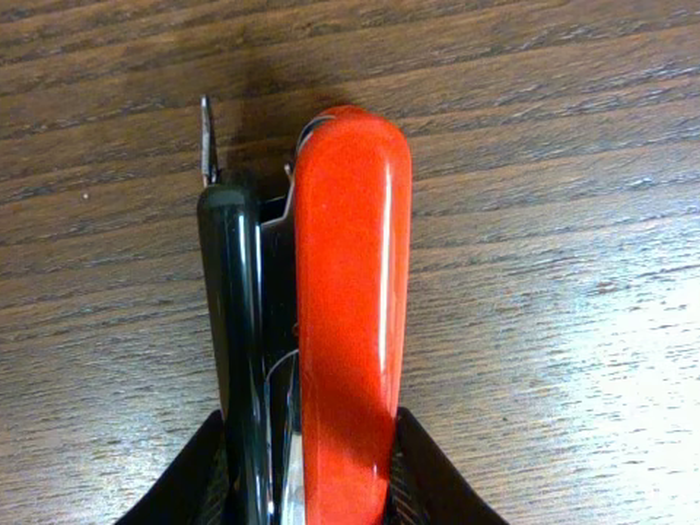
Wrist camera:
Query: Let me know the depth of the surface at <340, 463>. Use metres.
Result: about 0.075m
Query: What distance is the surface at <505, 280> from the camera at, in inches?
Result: about 3.7in
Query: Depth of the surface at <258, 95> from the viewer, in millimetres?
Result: about 78mm
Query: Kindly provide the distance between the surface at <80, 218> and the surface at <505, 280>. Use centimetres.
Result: about 8.0cm
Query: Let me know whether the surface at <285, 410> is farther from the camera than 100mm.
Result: nope
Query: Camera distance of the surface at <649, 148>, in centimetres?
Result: about 8.7cm
